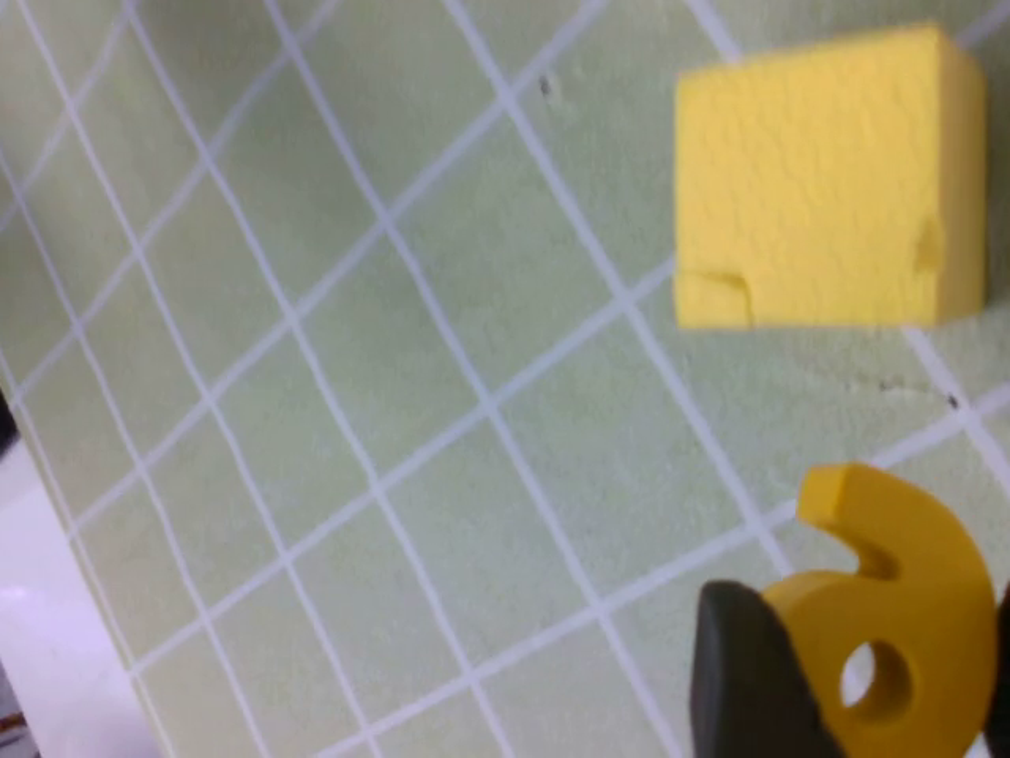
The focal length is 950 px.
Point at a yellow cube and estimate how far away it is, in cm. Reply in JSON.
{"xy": [821, 176], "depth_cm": 12.4}
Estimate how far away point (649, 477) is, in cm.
18.2
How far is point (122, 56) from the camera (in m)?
0.261
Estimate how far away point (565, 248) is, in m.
0.187
